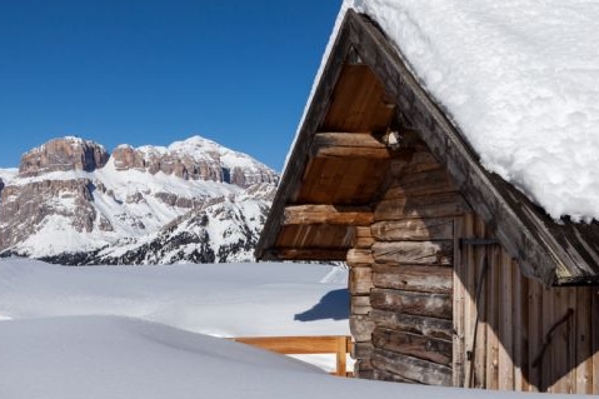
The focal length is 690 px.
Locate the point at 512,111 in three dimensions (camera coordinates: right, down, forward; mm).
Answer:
(1324, -545, 4253)

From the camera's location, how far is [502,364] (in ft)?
17.3

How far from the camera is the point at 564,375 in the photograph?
450 centimetres

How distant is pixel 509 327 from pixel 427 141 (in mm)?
1559

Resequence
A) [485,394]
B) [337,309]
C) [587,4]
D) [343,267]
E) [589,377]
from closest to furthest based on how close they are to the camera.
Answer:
1. [485,394]
2. [589,377]
3. [587,4]
4. [337,309]
5. [343,267]

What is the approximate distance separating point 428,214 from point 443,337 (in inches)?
46.5

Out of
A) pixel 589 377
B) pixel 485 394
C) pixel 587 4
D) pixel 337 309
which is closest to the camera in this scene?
pixel 485 394

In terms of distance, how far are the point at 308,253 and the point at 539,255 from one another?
5.74 metres

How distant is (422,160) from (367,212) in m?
1.26

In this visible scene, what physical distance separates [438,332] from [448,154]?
236 cm

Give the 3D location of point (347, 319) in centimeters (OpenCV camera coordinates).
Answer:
(91, 228, 1309)

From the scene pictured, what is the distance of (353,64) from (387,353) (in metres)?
3.23

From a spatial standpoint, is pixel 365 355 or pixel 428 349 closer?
pixel 428 349

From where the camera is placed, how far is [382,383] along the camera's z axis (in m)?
3.96

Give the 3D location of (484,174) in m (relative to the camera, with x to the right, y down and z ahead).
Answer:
(1.11, -0.15, 4.12)

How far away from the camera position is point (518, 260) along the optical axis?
12.2 feet

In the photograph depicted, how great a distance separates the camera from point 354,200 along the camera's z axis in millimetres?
7876

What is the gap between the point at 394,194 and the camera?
7.38 meters

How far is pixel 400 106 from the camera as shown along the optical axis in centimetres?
525

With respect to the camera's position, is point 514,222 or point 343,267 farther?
point 343,267

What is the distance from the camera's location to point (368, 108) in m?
6.70

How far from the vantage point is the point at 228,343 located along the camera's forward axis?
6598mm

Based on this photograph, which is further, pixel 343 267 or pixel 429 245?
pixel 343 267
